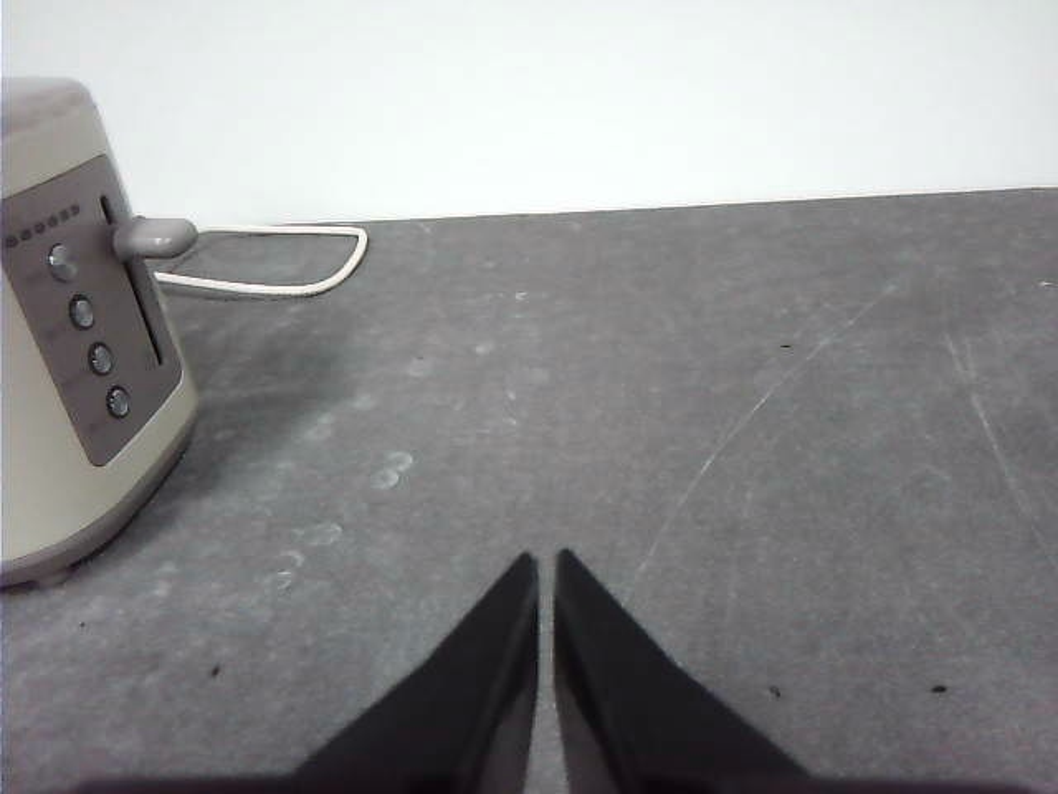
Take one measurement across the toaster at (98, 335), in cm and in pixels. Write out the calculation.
Physical size ≈ 18.4 cm
Endpoints: (98, 113), (98, 546)
Size in pixels = 546 − 113 = 433 px
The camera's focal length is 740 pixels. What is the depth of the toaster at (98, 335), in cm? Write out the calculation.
Depth = focal length × physical size / size in pixels = 740 × 18.4 / 433 = 31.4 cm
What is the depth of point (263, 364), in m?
0.48
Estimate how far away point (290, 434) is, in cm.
40.7
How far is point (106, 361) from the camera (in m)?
0.31
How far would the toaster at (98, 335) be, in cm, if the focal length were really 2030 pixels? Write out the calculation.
Depth = focal length × physical size / size in pixels = 2030 × 18.4 / 433 = 86.3 cm
